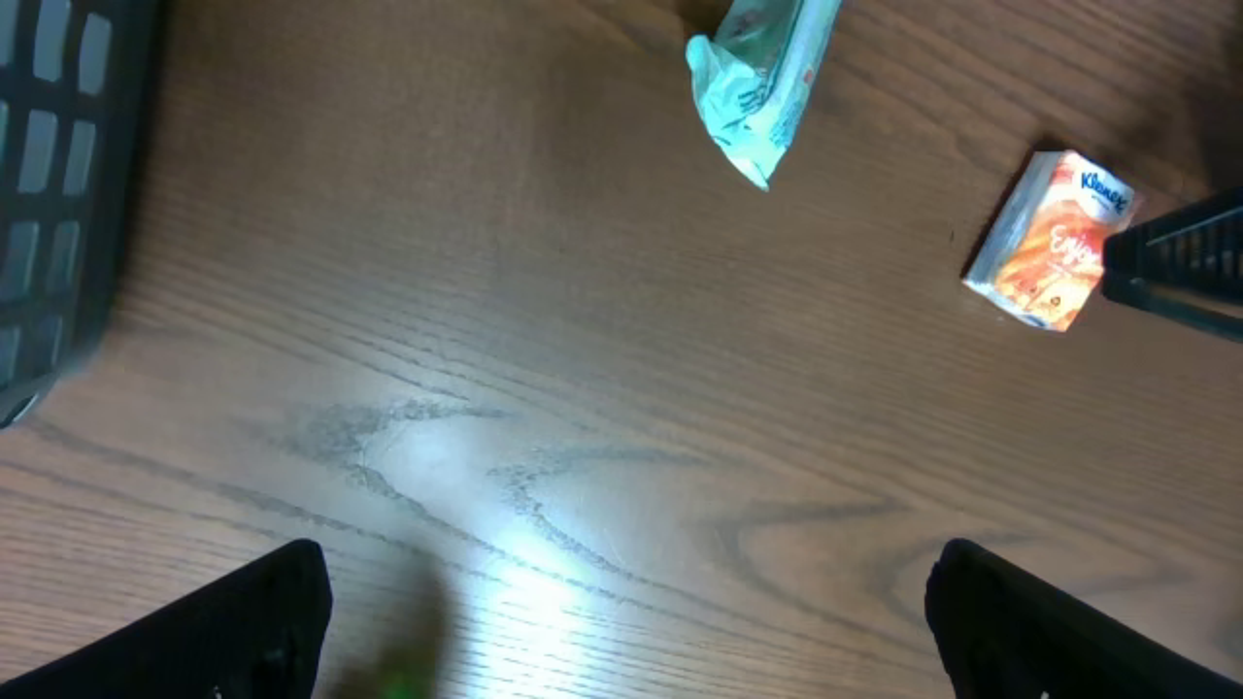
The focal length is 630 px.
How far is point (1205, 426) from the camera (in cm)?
36.0
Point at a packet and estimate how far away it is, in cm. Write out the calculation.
Pixel: (1038, 268)
Endpoints: (1010, 314), (1096, 166)
Span in pixels = sqrt((1096 - 1010)^2 + (314 - 166)^2) = 171 px
Actual span: about 7.8 cm
Distance = focal length * actual span / span in pixels = 630 * 7.8 / 171 = 28.7 cm
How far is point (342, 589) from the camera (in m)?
0.315
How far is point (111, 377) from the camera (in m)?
0.284
